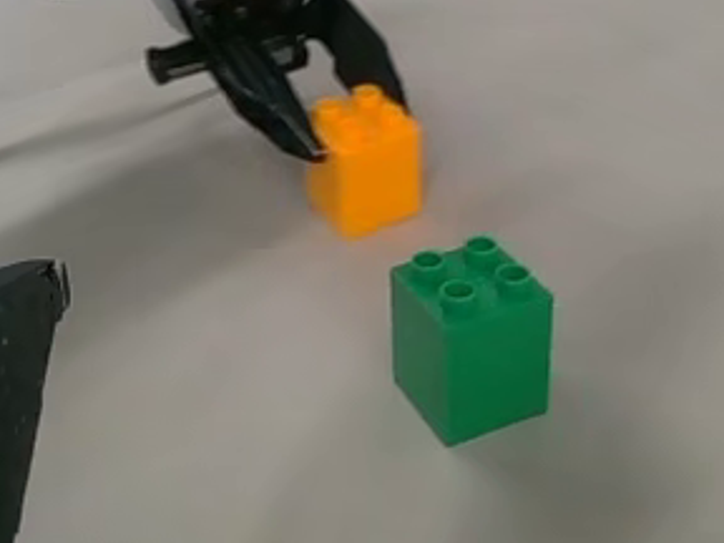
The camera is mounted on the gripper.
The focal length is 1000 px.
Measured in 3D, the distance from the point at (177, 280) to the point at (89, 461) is 8.7 cm.
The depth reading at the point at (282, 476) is 25.1 cm.
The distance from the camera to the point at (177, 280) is 33.1 cm.
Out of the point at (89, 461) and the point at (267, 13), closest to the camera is the point at (89, 461).
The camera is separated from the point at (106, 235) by 35.8 cm.
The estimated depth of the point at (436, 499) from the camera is 24.2 cm.
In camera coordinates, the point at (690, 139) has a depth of 40.1 cm.
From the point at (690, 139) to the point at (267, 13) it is 17.8 cm.
